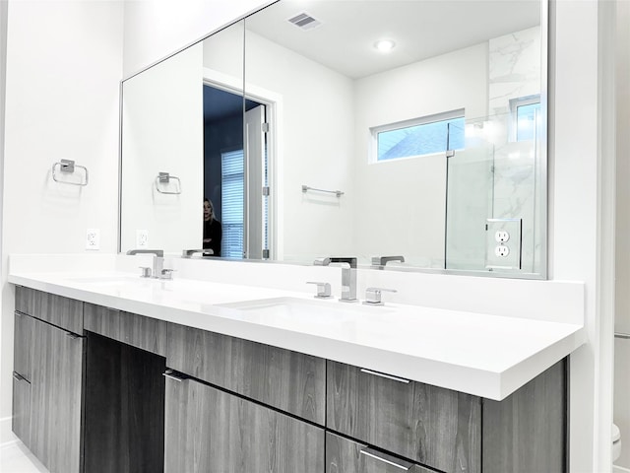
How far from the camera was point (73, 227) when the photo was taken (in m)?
2.59

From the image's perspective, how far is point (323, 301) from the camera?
1.51 meters

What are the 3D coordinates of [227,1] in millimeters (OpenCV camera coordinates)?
(-397, -1070, 2137)

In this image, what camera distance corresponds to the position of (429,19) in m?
1.45

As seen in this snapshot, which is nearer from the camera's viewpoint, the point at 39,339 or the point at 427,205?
the point at 427,205

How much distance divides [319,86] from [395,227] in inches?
25.3

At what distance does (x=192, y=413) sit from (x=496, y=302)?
2.84 feet

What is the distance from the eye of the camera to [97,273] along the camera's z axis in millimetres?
2598

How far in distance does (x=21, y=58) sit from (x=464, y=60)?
2.23 metres

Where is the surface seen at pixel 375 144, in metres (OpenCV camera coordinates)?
(0.21, -0.31, 1.59)

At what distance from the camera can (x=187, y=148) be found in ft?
7.80

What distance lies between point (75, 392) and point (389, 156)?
1.47 meters

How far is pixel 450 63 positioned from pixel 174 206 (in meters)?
1.60

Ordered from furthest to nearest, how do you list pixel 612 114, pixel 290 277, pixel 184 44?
pixel 184 44 > pixel 290 277 > pixel 612 114

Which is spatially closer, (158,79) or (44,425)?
(44,425)

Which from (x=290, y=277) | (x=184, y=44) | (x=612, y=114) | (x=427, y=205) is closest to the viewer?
(x=612, y=114)

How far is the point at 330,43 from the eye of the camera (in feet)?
5.67

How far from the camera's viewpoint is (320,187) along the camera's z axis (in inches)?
68.9

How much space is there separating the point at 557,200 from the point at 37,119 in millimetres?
2475

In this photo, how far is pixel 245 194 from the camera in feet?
6.70

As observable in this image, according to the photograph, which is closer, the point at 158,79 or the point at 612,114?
the point at 612,114

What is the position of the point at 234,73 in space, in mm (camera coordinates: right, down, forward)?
(-360, -731, 2102)

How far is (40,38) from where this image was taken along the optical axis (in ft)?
8.10
